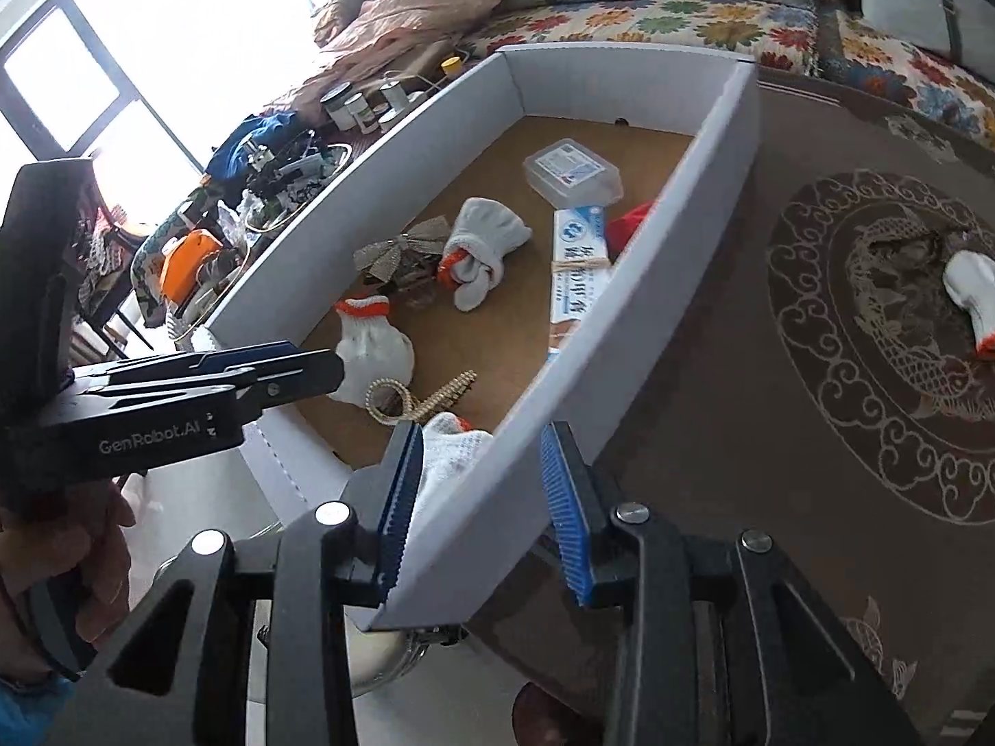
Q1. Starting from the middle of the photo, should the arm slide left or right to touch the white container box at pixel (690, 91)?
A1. right

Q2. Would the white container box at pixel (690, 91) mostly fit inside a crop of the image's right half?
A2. yes

